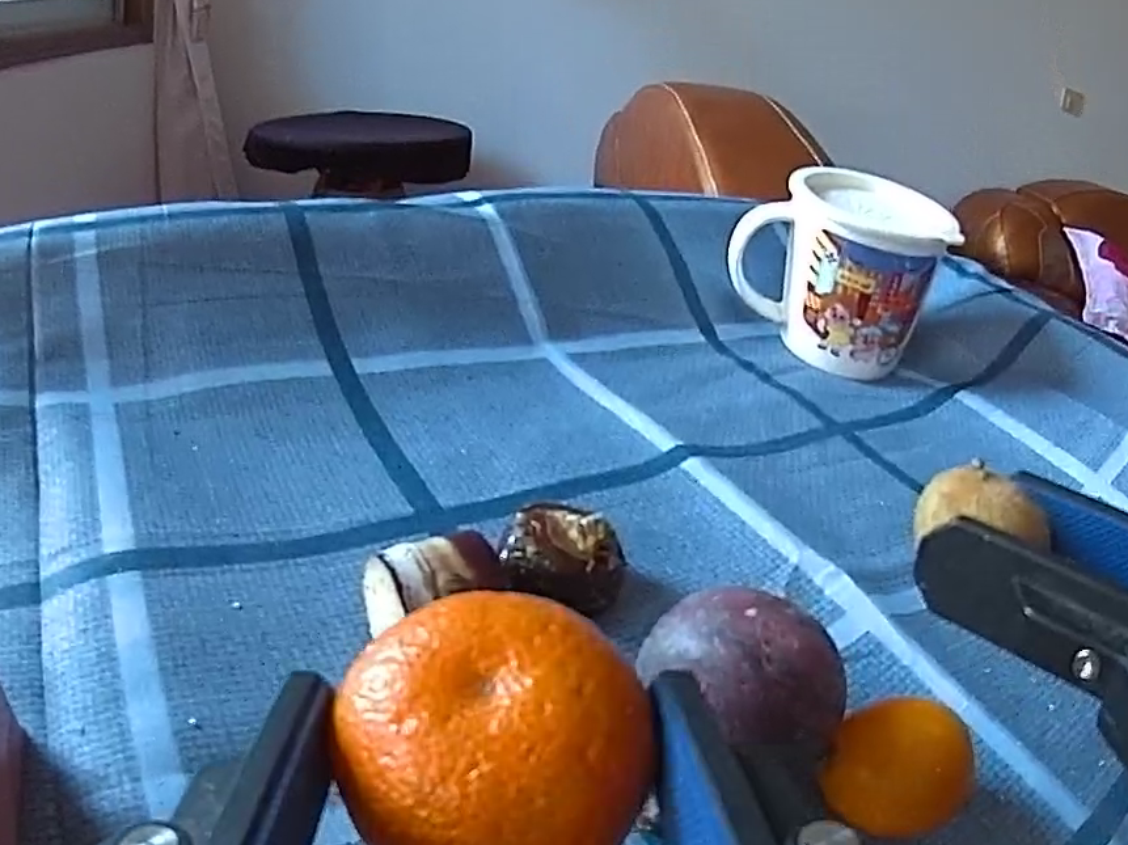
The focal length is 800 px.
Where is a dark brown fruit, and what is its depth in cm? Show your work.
Pixel: (558, 550)
Edge pixels: (505, 532), (625, 576)
Size in the image = √((625 − 505)² + (576 − 532)²) = 128 px
Actual size ≈ 3.7 cm
Depth = focal length × actual size / size in the image = 800 × 3.7 / 128 = 23.1 cm
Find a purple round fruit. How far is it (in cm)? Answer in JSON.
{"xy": [769, 668], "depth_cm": 16.1}
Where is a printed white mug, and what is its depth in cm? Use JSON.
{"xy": [864, 237], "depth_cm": 35.6}
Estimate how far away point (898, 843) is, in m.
0.168
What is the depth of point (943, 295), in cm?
44.1
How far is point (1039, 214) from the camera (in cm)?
194.0
